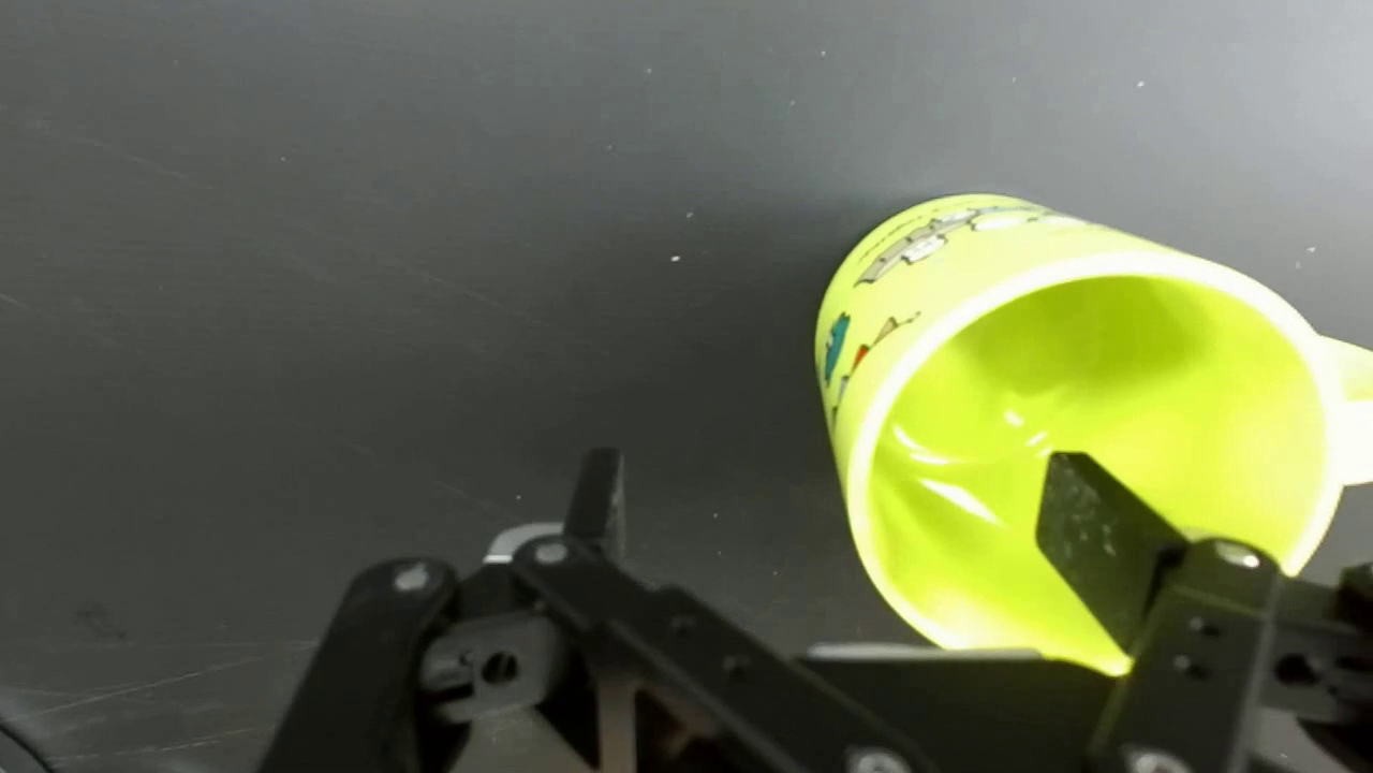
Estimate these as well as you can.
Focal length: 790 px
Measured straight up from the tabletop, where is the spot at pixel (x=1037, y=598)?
7.6 cm.
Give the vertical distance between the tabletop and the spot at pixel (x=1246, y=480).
8.3 cm.
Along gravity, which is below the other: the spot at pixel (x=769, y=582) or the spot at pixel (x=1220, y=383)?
The spot at pixel (x=769, y=582).
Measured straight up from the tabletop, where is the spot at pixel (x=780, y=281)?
0.0 cm.
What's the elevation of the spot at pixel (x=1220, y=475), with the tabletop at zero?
7.7 cm.
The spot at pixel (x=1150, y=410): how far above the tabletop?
5.1 cm.
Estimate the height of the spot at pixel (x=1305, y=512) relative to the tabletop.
9.5 cm.
